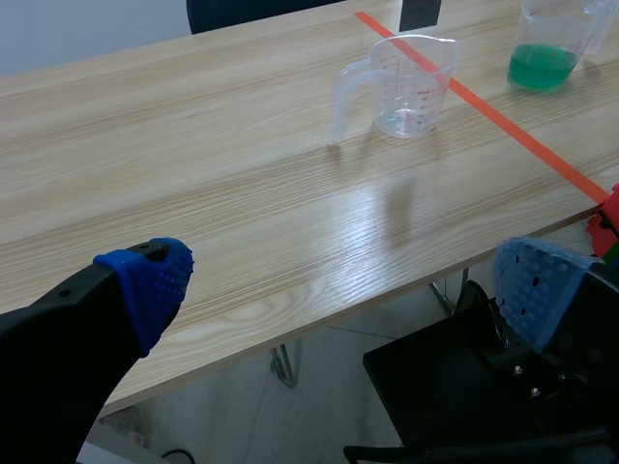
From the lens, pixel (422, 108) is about 40.7 cm away.
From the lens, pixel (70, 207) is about 40.1 cm away.
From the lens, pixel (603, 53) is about 53.9 cm away.
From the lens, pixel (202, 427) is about 94.4 cm away.
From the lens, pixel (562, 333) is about 9.1 cm away.
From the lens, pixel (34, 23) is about 66.3 cm away.
